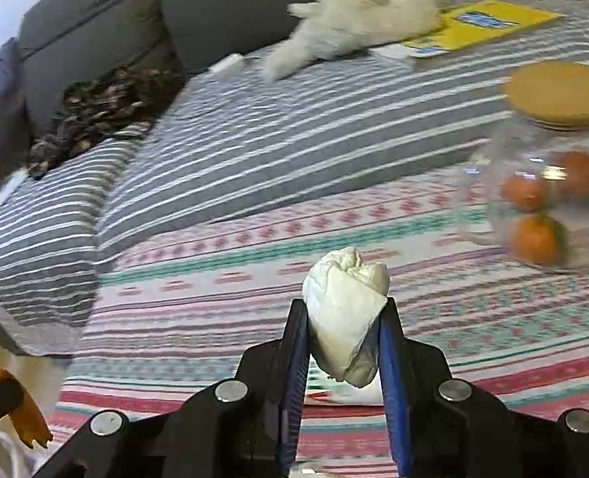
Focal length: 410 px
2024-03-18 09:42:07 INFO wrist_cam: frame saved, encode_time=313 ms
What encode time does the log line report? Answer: 313 ms
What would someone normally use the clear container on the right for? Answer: Storing or serving food or drink
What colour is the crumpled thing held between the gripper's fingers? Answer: The crumpled thing is white.
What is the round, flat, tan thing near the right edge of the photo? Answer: It is the lid of a clear container.
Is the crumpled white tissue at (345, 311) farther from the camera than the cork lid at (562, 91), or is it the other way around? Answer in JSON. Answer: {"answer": "cork lid"}
